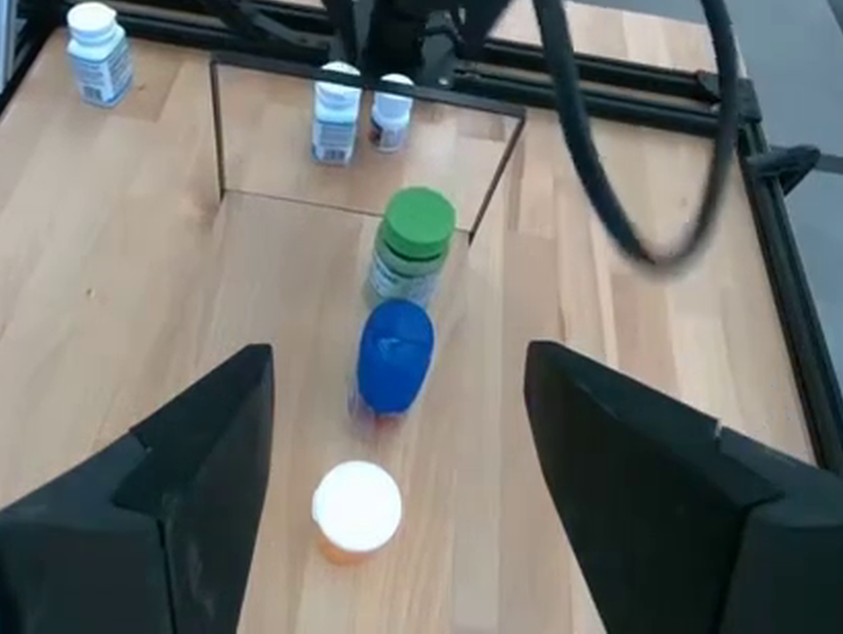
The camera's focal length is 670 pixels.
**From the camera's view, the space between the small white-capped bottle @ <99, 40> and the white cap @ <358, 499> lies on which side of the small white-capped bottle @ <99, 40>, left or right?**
Right.

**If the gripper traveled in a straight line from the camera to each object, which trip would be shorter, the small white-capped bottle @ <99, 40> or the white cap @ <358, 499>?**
The white cap.

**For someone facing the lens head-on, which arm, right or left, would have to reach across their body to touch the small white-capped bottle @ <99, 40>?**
Left.

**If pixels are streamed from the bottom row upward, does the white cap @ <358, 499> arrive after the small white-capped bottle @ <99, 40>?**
No.

